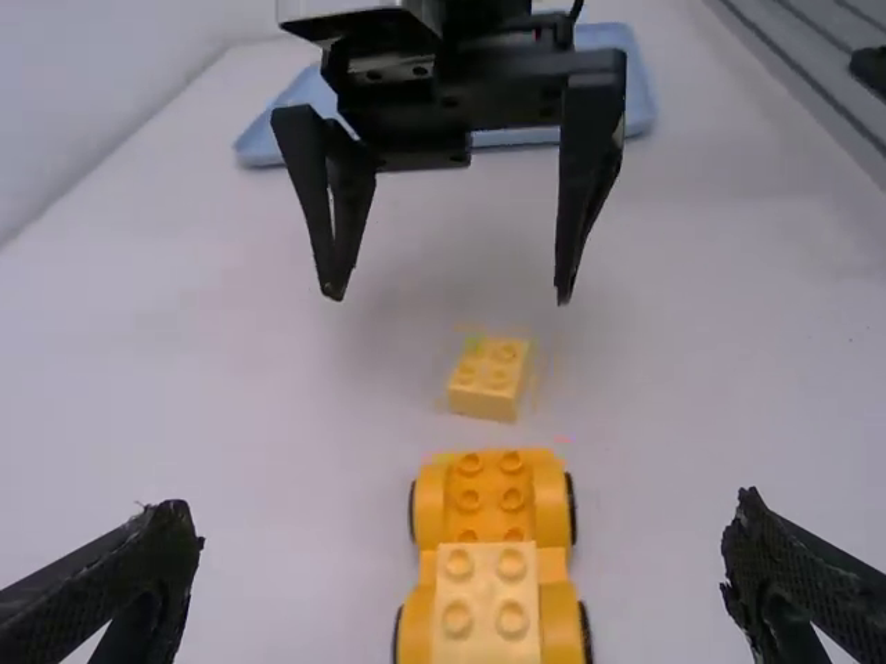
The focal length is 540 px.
the block at 487,623 approach depth from the fingertips: 0.034 m
lateral and vertical fingertip move to the block at 487,623: 0.009 m to the right, 0.071 m down
